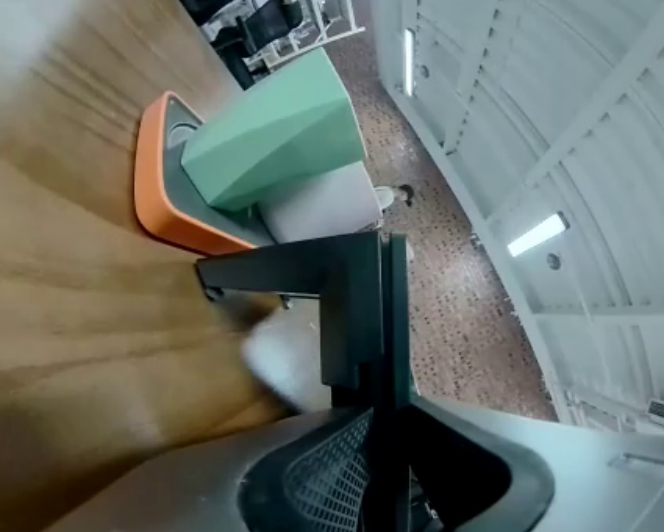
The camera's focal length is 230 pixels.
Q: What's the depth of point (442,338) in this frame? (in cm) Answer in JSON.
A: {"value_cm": 277.8}
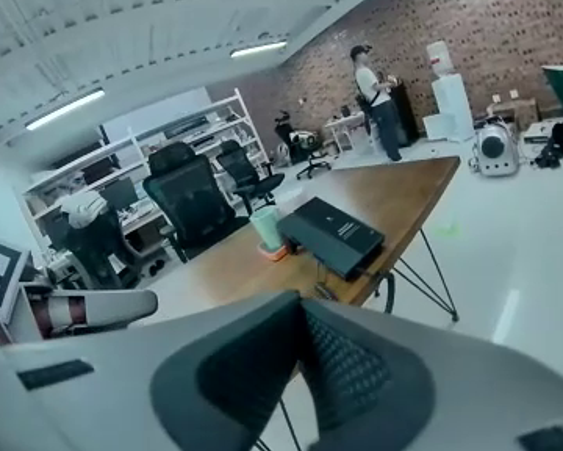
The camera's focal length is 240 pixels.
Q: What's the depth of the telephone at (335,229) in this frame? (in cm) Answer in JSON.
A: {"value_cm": 42.1}
